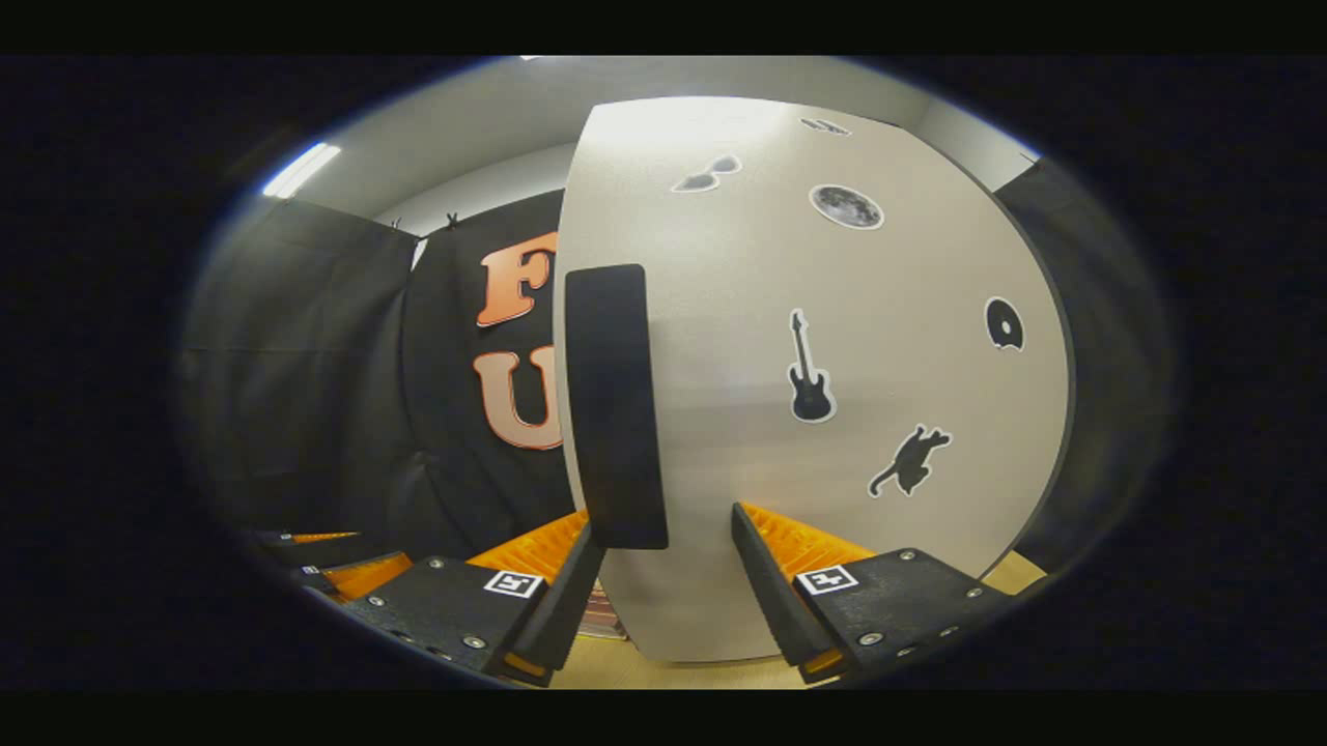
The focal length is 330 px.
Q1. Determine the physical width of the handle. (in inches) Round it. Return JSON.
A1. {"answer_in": 1}

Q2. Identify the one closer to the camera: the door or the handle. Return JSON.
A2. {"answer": "handle"}

